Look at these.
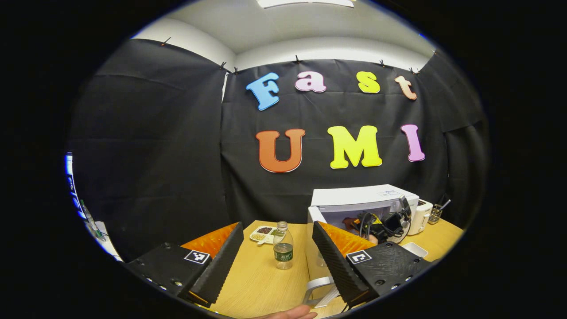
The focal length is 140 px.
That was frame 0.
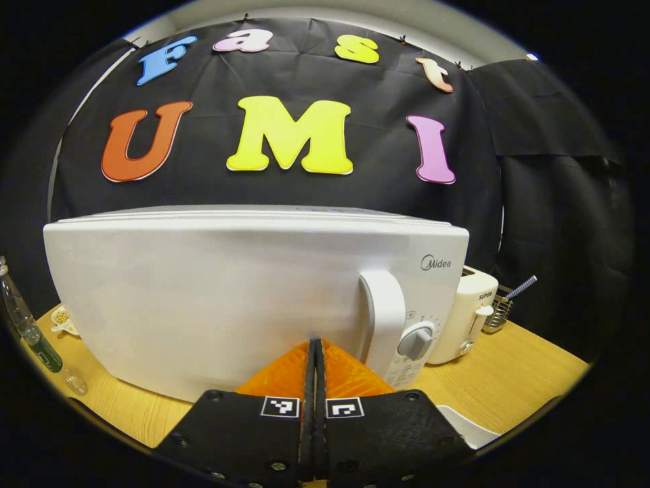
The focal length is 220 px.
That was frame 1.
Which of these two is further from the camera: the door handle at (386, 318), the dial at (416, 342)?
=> the dial
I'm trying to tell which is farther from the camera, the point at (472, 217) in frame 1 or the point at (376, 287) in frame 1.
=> the point at (472, 217) in frame 1
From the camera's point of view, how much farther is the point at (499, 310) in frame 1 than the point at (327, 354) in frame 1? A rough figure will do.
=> 19 centimeters
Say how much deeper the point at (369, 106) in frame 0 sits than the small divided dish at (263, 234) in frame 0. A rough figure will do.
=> 19 centimeters
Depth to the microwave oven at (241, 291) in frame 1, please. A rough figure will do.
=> 11 centimeters
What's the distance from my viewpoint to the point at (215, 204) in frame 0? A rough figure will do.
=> 75 centimeters
